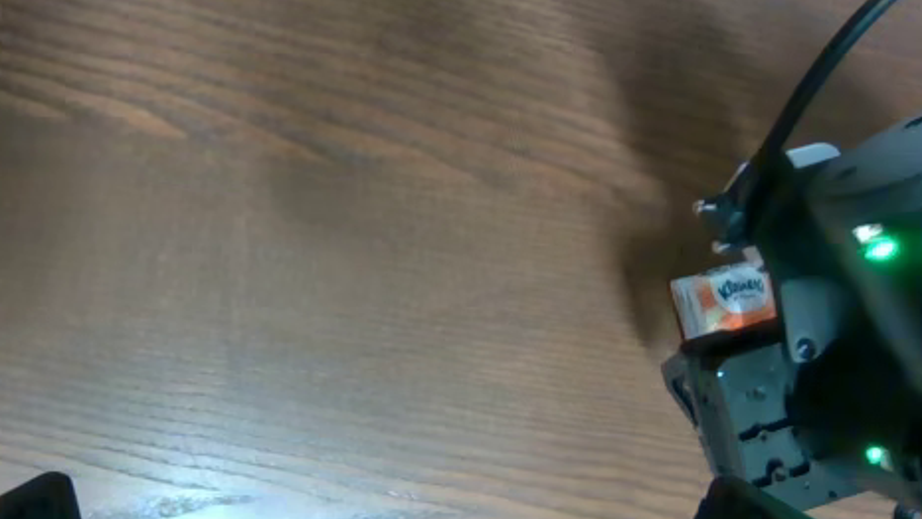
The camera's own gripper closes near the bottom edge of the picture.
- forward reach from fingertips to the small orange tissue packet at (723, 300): 9.3 inches
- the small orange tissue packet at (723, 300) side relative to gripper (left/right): right
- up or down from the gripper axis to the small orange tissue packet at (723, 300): down
